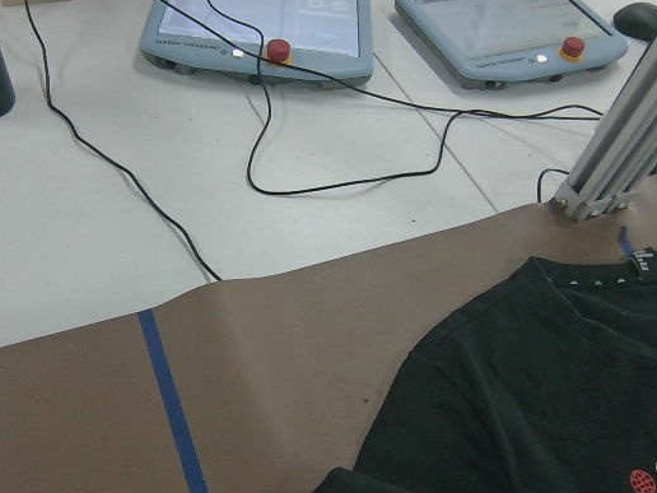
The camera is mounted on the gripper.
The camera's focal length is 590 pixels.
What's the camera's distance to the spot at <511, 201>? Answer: 69.4 centimeters
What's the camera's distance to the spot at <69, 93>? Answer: 70.5 centimeters
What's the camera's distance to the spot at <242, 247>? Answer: 59.5 centimeters
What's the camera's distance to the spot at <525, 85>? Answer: 84.9 centimeters
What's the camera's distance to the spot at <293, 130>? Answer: 72.1 centimeters
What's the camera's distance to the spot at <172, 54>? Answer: 73.3 centimeters
